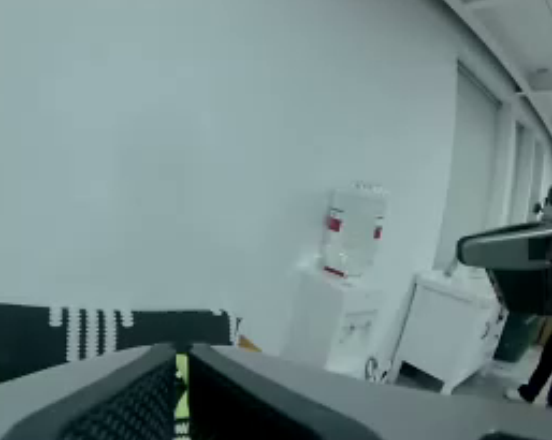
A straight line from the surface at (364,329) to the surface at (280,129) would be 1.03 m long.
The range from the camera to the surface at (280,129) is 1.49 m.
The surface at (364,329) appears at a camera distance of 1.60 m.
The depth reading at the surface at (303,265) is 1.70 m.
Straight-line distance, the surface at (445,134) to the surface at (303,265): 1.70 m.
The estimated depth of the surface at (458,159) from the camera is 2.78 m.
